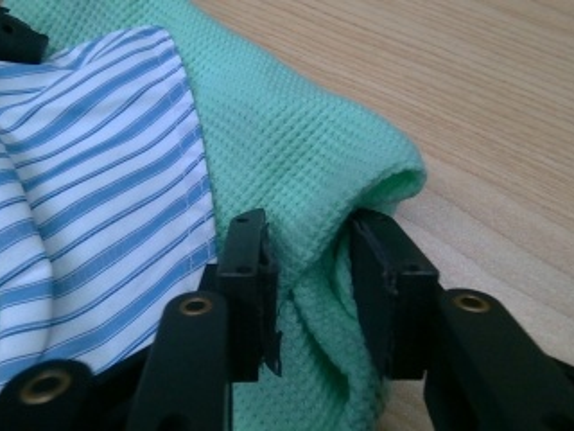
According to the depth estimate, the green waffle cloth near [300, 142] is 9.7 cm from the camera.
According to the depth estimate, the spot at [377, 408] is 8.3 cm from the camera.
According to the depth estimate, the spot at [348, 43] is 14.8 cm from the camera.
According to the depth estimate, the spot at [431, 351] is 6.8 cm from the camera.
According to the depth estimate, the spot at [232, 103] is 10.5 cm from the camera.
